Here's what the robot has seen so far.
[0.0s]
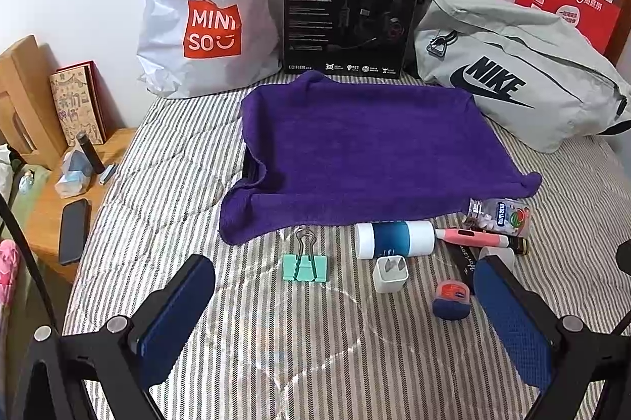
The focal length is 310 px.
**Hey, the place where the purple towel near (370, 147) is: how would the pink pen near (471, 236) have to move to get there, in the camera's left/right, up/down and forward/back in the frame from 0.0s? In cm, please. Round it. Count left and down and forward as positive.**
10, -10, 11

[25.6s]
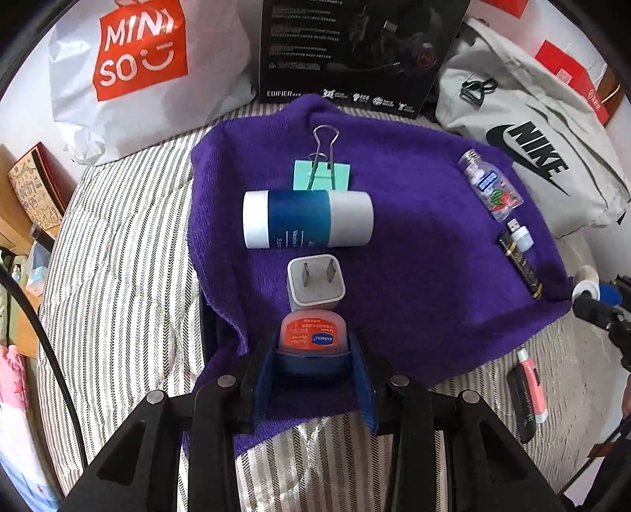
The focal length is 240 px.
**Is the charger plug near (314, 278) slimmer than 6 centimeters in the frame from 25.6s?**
yes

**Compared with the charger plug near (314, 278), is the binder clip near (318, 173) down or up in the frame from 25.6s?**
up

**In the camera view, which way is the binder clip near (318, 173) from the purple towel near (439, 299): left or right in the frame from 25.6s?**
left

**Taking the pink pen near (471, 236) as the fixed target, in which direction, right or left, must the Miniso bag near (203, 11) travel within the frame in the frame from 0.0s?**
right

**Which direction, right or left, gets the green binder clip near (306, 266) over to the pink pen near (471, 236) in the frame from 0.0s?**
right

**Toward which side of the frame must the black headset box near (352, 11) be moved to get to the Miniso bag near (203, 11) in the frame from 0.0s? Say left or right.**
left

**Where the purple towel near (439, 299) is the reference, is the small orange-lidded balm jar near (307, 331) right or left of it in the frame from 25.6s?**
left

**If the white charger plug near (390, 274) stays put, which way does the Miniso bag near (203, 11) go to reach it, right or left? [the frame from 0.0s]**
right

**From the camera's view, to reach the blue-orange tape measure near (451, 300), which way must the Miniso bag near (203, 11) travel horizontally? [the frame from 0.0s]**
right

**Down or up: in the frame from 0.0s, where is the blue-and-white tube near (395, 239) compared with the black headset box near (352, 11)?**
down

